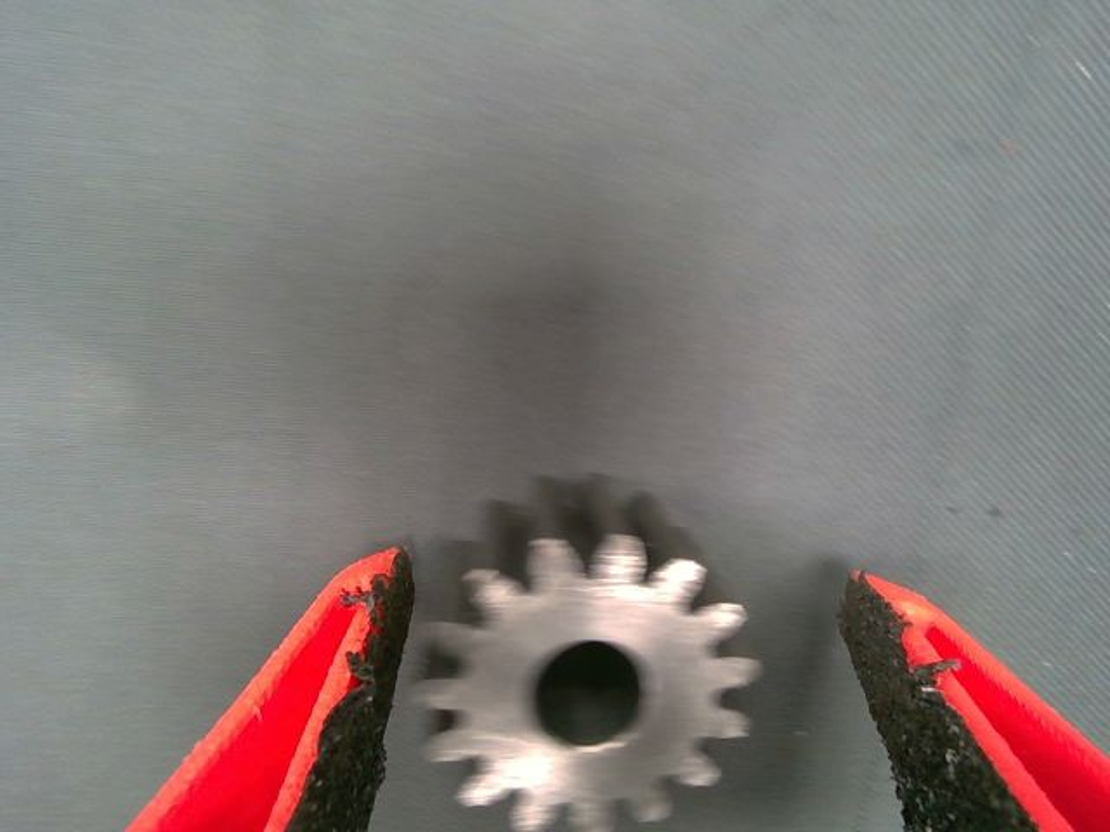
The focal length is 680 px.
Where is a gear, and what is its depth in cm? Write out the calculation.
Location: (573, 607)
Edges: (424, 682), (746, 682)
Size in pixels = 746 - 424 = 322 px
Actual size ~ 3.9 cm
Distance = focal length * actual size / size in pixels = 680 * 3.9 / 322 = 8.2 cm
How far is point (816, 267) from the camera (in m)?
0.097
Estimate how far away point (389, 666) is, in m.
0.084
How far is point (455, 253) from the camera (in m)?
0.092
